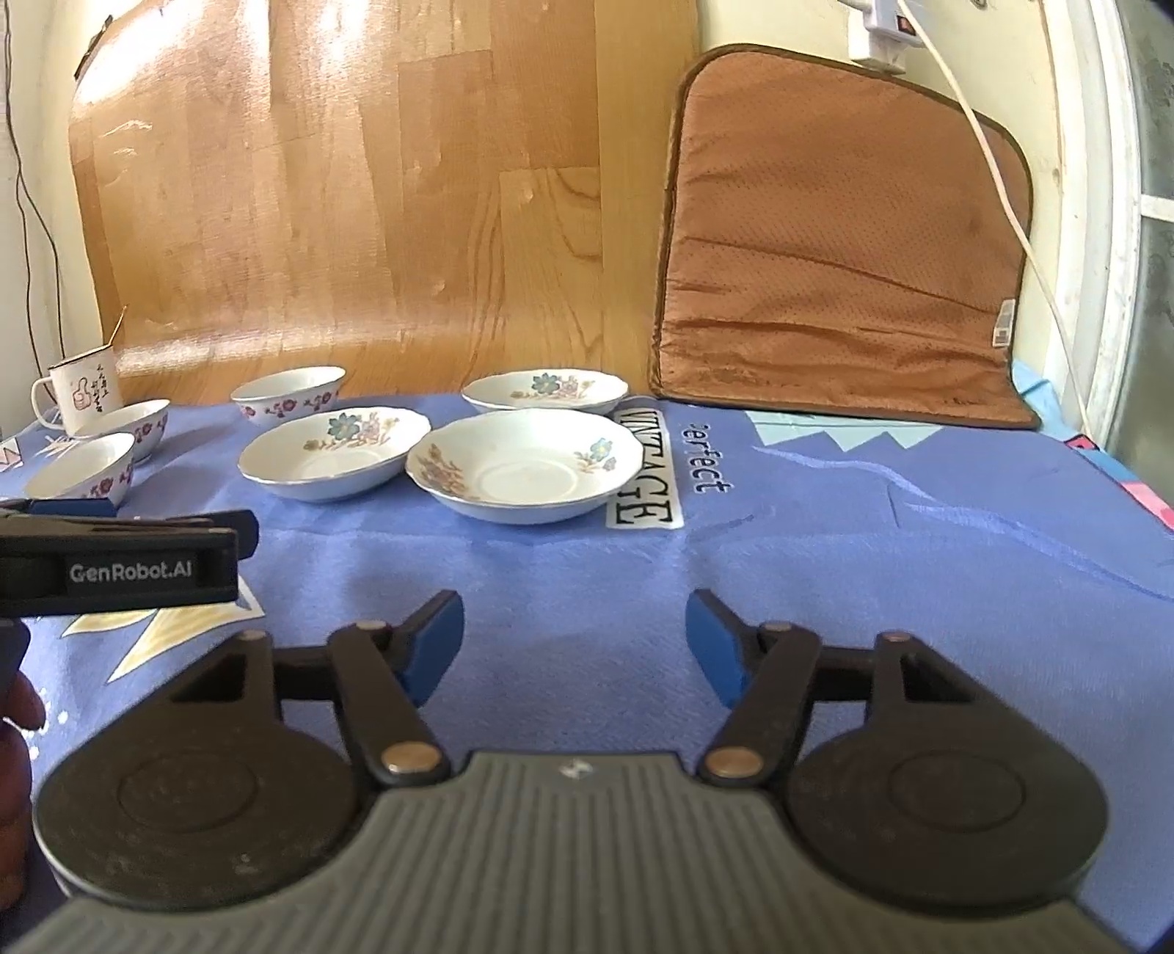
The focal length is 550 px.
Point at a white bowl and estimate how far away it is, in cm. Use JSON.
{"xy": [320, 459], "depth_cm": 31.4}
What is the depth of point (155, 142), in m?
0.409
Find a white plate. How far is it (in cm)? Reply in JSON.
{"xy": [577, 389], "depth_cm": 42.0}
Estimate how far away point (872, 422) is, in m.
0.359
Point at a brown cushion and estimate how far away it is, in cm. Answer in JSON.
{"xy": [841, 256], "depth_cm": 40.0}
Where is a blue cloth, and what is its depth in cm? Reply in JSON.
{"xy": [992, 544], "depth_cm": 19.8}
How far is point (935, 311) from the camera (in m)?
0.411
